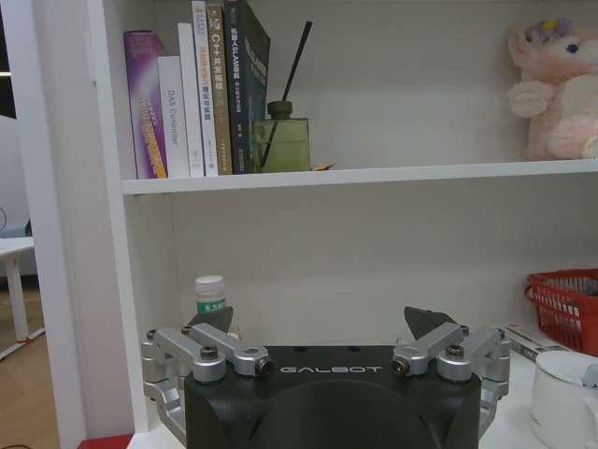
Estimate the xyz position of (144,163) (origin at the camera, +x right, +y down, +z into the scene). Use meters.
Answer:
(-0.221, -0.095, 0.523)

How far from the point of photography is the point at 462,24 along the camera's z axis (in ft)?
2.363

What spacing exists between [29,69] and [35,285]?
4.253 m

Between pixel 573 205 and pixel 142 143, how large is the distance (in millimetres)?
859

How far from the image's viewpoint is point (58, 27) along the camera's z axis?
0.666 m

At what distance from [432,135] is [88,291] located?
2.478 feet

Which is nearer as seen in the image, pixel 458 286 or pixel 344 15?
pixel 344 15

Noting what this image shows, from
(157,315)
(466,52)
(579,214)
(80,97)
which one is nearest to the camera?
(157,315)

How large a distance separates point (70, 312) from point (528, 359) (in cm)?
86.3

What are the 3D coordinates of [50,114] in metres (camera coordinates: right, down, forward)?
(-0.464, -0.215, 0.682)

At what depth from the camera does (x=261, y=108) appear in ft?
2.096

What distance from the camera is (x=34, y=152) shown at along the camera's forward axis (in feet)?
2.232

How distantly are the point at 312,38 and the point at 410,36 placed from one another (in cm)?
19.4

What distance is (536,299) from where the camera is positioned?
0.739 meters

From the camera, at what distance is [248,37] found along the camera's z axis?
1.781 ft

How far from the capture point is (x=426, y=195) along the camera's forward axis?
755 mm

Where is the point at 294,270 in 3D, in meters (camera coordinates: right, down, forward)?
(-0.010, 0.083, 0.750)

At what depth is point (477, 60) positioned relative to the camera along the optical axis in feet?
2.402

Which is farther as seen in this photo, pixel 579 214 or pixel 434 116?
pixel 579 214

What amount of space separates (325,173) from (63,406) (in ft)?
2.303

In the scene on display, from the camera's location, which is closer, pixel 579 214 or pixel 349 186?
pixel 349 186

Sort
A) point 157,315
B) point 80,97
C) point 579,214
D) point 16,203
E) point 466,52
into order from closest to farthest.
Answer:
point 157,315, point 80,97, point 466,52, point 579,214, point 16,203

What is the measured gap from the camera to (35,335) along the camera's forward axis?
9.435 ft
